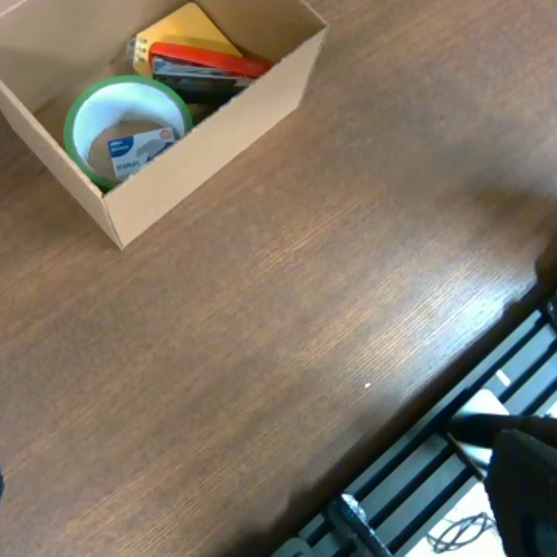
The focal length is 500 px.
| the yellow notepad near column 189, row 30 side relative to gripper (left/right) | Left |
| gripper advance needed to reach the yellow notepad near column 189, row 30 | 0.390m |
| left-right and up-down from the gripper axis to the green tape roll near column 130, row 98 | 0.089m left and 0.029m up |
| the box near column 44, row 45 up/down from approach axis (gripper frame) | 0.066m up |
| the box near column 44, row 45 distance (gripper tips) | 0.351m |
